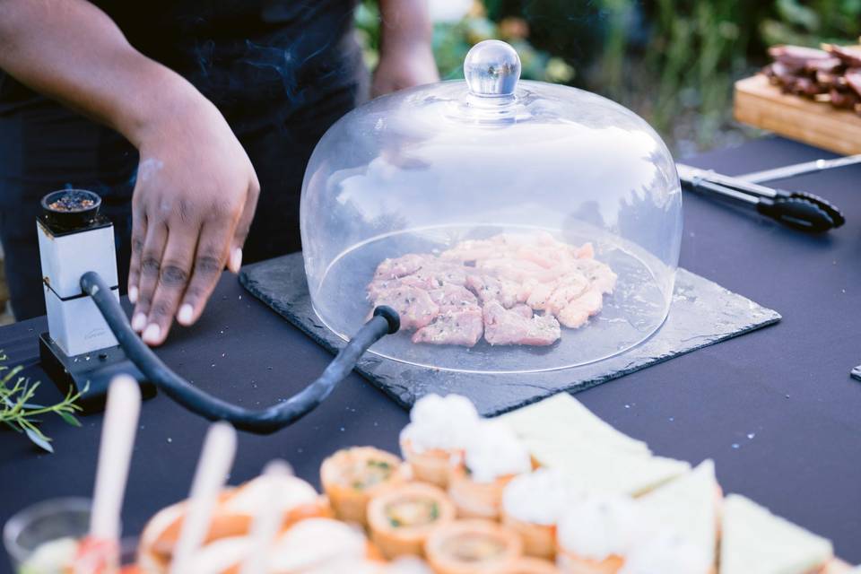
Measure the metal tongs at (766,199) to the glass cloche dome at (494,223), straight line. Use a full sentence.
distance from the metal tongs at (766,199) to the glass cloche dome at (494,223) is roughly 32.7 cm
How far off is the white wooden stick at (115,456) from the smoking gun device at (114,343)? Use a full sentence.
The straight-line distance between the smoking gun device at (114,343) and the white wooden stick at (115,456) is 33.7 cm.
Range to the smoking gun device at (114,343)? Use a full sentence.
The smoking gun device at (114,343) is at a depth of 101.1 cm.
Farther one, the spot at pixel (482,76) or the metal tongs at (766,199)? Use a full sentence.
As for the spot at pixel (482,76) and the metal tongs at (766,199), the farther away is the metal tongs at (766,199).
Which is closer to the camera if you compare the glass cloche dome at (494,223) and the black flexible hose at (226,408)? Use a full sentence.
Of the glass cloche dome at (494,223) and the black flexible hose at (226,408), the shallower in depth is the black flexible hose.
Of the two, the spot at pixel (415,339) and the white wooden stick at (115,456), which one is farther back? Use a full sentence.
In this photo, of the spot at pixel (415,339) and the white wooden stick at (115,456), the more distant one is the spot at pixel (415,339).
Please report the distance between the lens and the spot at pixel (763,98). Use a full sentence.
The spot at pixel (763,98) appears at a camera distance of 160.2 cm.
